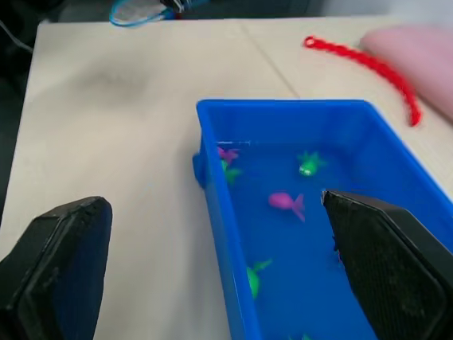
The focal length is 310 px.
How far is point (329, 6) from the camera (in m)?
0.94
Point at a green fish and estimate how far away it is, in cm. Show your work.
Location: (310, 162)
Endpoints: (302, 155), (316, 172)
Size in pixels = √((316 − 302)² + (172 − 155)²) = 22 px
Real size ≈ 2.6 cm
Depth = focal length × real size ÷ size in pixels = 310 × 2.6 ÷ 22 = 36.6 cm
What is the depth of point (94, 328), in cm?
7.6
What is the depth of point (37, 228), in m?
0.07
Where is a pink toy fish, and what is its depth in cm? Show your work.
Location: (279, 200)
Endpoints: (273, 193), (303, 208)
Size in pixels = √((303 − 273)² + (208 − 193)²) = 34 px
Real size ≈ 3.5 cm
Depth = focal length × real size ÷ size in pixels = 310 × 3.5 ÷ 34 = 31.9 cm
